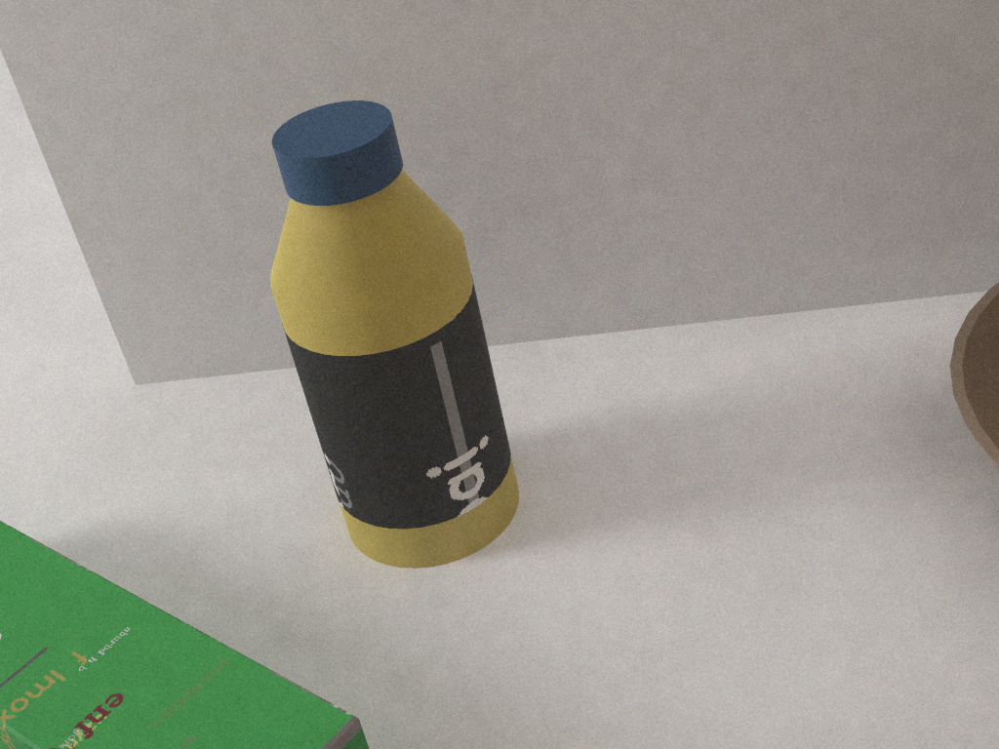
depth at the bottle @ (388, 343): 35.5 cm
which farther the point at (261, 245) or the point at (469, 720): The point at (261, 245)
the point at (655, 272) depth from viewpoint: 46.1 cm
